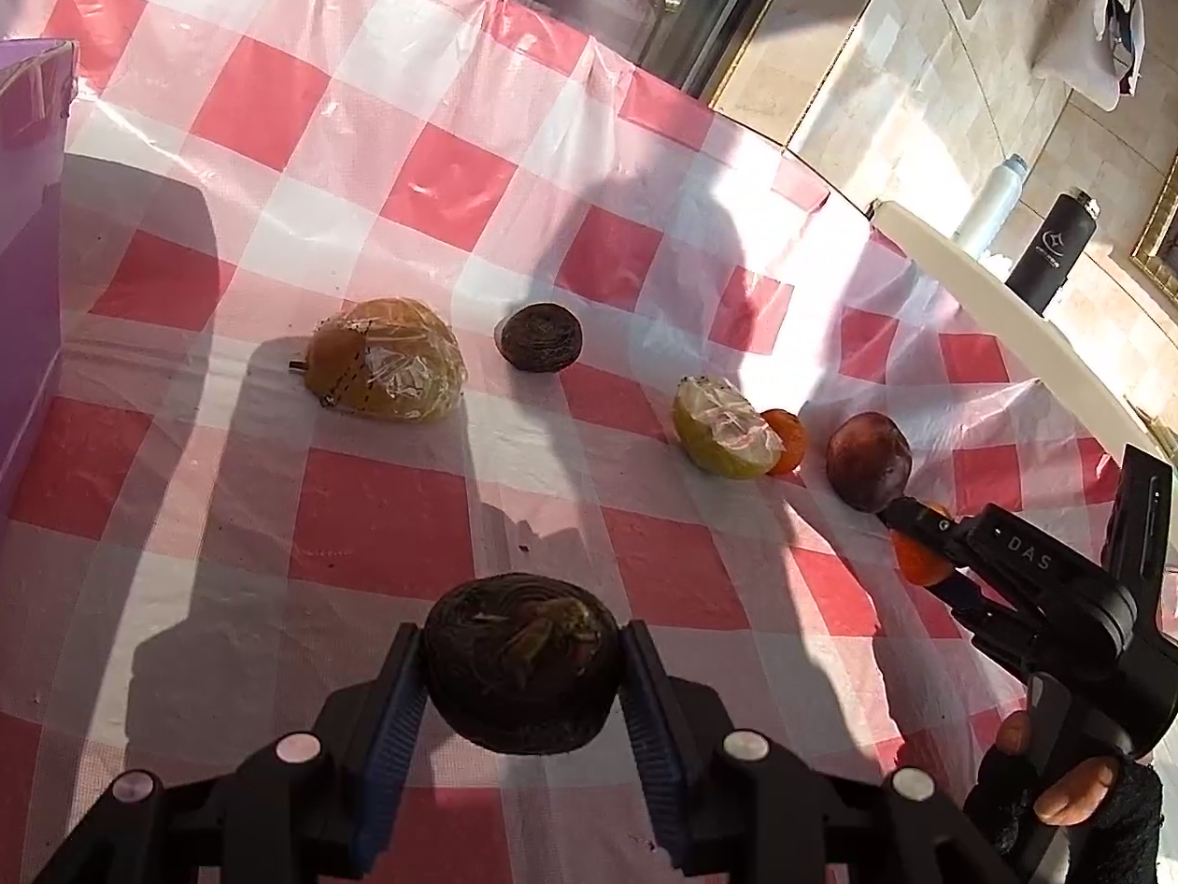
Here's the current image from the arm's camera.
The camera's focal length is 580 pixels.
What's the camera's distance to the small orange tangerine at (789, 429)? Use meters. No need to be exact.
0.30 meters
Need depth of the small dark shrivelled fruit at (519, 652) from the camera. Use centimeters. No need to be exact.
10 centimeters
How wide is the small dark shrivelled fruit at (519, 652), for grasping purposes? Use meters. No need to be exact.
0.04 meters
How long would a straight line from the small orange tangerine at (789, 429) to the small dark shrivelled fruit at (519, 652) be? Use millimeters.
258 millimeters
